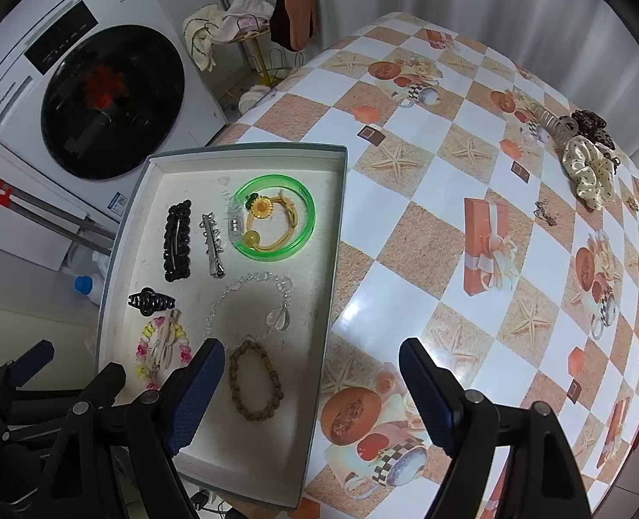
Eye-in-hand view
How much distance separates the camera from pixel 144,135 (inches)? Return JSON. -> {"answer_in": 26.4}
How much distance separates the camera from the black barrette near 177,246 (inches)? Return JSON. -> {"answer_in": 8.7}
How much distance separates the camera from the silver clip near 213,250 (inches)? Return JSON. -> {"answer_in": 8.7}
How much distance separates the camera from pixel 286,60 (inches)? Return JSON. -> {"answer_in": 34.6}
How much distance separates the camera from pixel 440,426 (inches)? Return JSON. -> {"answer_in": 2.6}
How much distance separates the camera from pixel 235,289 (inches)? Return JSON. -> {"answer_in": 8.3}
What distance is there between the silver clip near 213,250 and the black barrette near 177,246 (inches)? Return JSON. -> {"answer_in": 1.5}
